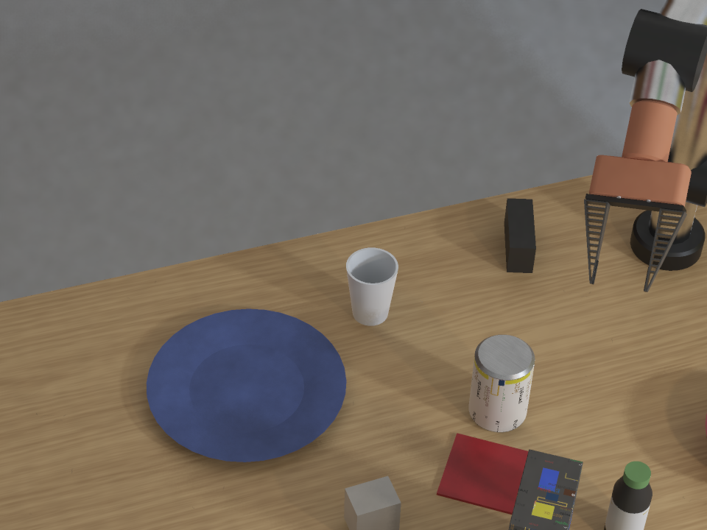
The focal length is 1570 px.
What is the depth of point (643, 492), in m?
1.786
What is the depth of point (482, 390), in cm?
192.8
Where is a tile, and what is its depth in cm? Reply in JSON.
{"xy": [483, 473], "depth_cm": 192.3}
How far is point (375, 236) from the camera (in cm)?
221.6
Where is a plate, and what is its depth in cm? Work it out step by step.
Position in the image: (246, 385)
Edge pixels: (146, 385), (345, 385)
Size in the image = 345 − 146 = 199 px
Physical size ≈ 25.4 cm
Depth = focal length × physical size / size in the image = 1570 × 25.4 / 199 = 200.4 cm
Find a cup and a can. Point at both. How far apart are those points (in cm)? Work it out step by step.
Cup: at (371, 284), depth ≈ 202.5 cm
Can: at (501, 383), depth ≈ 190.1 cm
Difference in the image plane ≈ 19.6 cm
Depth difference = 202.5 − 190.1 = 12.4 cm
Total distance = √(difference in the image plane² + depth difference²) = √(19.6² + 12.4²) = 23.2 cm
